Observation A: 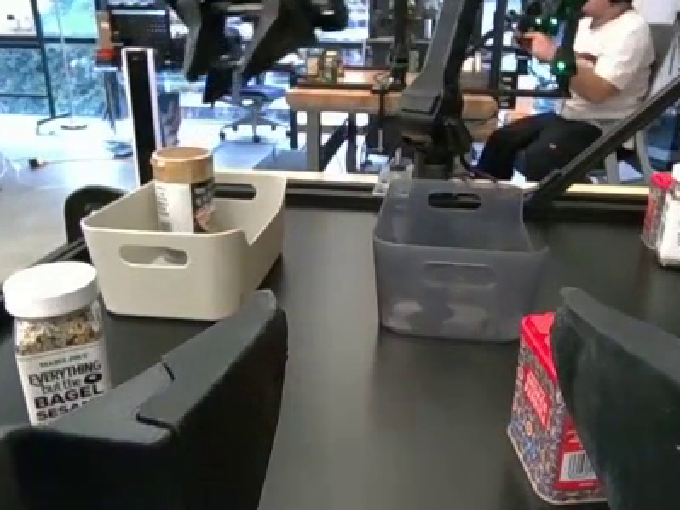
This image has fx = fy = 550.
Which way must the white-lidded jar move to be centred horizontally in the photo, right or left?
right
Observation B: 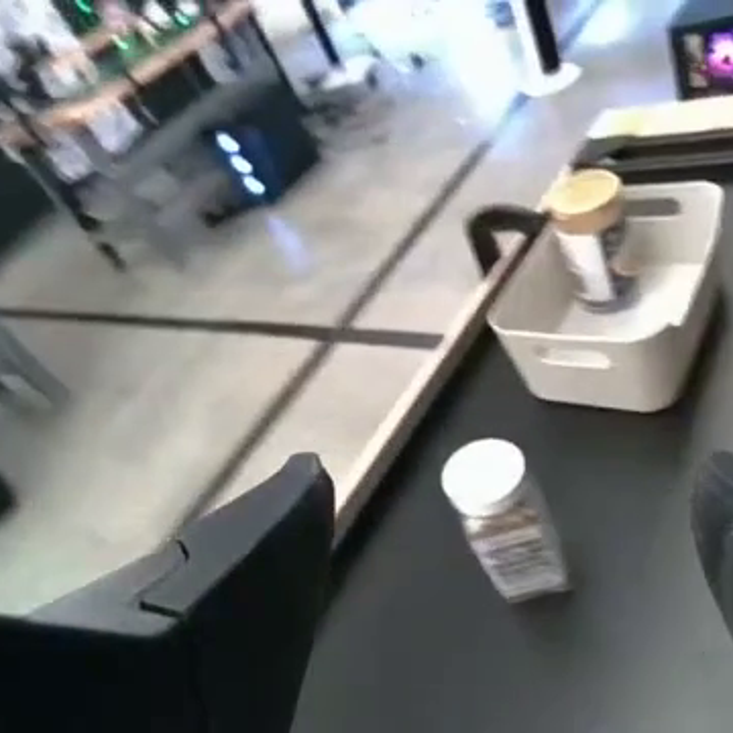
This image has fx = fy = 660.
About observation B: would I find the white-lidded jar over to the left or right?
right
